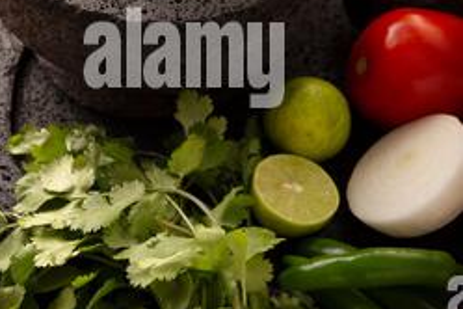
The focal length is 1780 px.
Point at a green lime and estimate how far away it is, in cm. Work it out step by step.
Location: (309, 120)
Edges: (266, 129), (350, 112)
Size in the image = sqrt((350 - 266)^2 + (129 - 112)^2) = 86 px
True size: about 4.8 cm
Distance from the camera = focal length * true size / size in the image = 1780 * 4.8 / 86 = 99.3 cm
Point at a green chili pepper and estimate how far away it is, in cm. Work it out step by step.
Location: (372, 270)
Edges: (279, 276), (456, 263)
Size in the image = sqrt((456 - 279)^2 + (276 - 263)^2) = 177 px
True size: about 9.3 cm
Distance from the camera = focal length * true size / size in the image = 1780 * 9.3 / 177 = 93.5 cm
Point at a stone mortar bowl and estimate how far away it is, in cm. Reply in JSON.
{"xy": [77, 4], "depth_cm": 93.8}
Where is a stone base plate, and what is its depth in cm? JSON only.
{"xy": [34, 99], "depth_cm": 105.0}
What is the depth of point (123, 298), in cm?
94.3
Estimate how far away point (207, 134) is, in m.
0.972
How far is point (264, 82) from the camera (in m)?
1.021
